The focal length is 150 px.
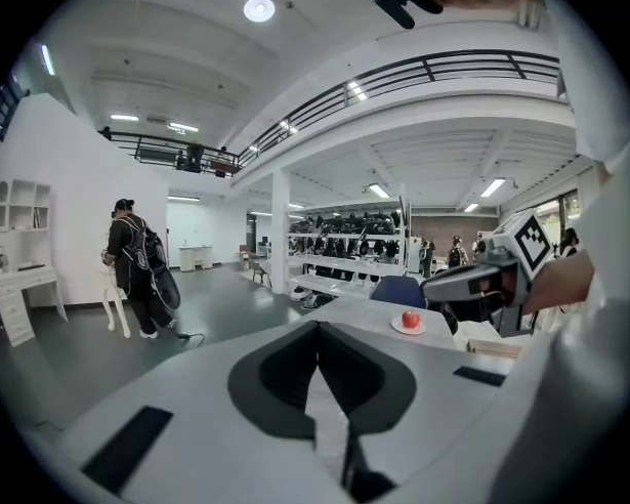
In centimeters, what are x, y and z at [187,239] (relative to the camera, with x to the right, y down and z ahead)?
(-394.7, -37.9, 401.8)

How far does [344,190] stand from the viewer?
4378 mm

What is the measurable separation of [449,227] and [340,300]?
5389 millimetres

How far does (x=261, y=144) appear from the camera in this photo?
3.51m

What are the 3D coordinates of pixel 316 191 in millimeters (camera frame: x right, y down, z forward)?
(30, -1836, 4453)

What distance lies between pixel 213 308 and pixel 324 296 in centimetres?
177.4

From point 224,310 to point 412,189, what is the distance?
198.60 inches

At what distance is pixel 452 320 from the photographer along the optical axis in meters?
1.24

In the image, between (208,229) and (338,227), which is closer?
(338,227)

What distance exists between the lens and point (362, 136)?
155.5 cm

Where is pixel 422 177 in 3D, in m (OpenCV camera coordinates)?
(2.451, -1.684, 2.894)

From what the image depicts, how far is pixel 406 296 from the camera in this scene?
1076mm

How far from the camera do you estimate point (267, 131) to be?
2998 millimetres

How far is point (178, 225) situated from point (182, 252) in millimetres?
829

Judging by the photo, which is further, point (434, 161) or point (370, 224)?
point (434, 161)

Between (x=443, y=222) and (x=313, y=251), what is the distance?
4515 mm

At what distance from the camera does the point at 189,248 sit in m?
3.91

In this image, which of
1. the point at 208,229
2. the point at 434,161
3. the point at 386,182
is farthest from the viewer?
the point at 208,229

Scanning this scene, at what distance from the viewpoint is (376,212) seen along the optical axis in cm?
233.4

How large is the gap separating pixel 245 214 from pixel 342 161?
4.19 m

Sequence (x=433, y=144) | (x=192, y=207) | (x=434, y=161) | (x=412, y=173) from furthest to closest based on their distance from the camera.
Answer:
(x=192, y=207) > (x=412, y=173) > (x=434, y=161) > (x=433, y=144)

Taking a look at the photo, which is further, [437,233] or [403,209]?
[437,233]

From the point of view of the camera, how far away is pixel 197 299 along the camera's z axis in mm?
2272
